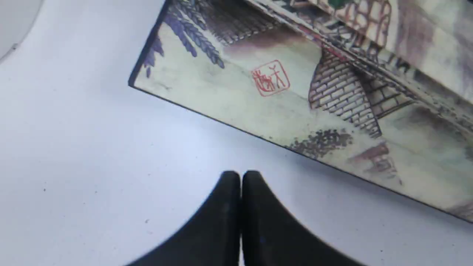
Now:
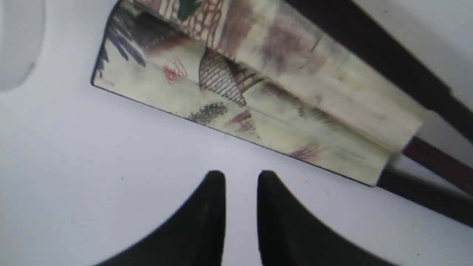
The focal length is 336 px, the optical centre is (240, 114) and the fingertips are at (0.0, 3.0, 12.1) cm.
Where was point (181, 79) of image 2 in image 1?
[280, 90]
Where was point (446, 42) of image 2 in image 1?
out of view
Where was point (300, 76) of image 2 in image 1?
out of view
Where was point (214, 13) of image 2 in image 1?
[381, 4]
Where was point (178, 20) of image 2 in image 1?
[330, 7]
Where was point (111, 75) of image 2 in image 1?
[166, 74]
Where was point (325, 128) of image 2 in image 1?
out of view
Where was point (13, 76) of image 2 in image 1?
out of view
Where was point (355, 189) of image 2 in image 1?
out of view
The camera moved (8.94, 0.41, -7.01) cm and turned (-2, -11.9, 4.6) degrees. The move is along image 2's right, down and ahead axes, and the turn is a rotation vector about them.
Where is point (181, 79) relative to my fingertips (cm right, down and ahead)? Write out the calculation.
Same point in image 1: (280, 90)
Lens distortion: small
With the camera's turn undone = (280, 90) rotated by (2, 11.9, -4.6) degrees = (351, 71)
Shift in x = 351 - 181 = 170 px
Pixels from centre = 351 - 240 = 111 px
Depth = (focal length × move right - pixels from centre × move ahead) / shift = (336 × 8.94 - 111 × (-7.01)) / 170 = (3003.84 - (-778.11)) / 170 = 3781.95 / 170 = 22.2 cm
Right of the camera = (x - centre x) × depth / focal length = (181 - 240) × 22.2 / 336 = -3.9 cm
Down from the camera = (y - centre y) × depth / focal length = (79 - 114) × 22.2 / 336 = -2.3 cm
From the fingertips = (right, down, depth) - fingertips = (-3.9, -2.3, 22.2) - (0.0, 3.0, 12.1) = (-3.9, -5.3, 10.1) cm
Between the fingers? no
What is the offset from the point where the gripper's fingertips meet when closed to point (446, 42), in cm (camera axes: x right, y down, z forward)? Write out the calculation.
Same point in image 1: out of view, so can't triangulate
Depth ≈ 15.2 cm
Right of the camera = (x - centre x) × depth / focal length = (446 - 240) × 15.2 / 336 = 9.3 cm
Down from the camera = (y - centre y) × depth / focal length = (42 - 114) × 15.2 / 336 = -3.3 cm
From the fingertips = (right, down, depth) - fingertips = (9.3, -3.3, 15.2) - (0.0, 3.0, 12.1) = (9.3, -6.3, 3.1) cm
Between the fingers? no
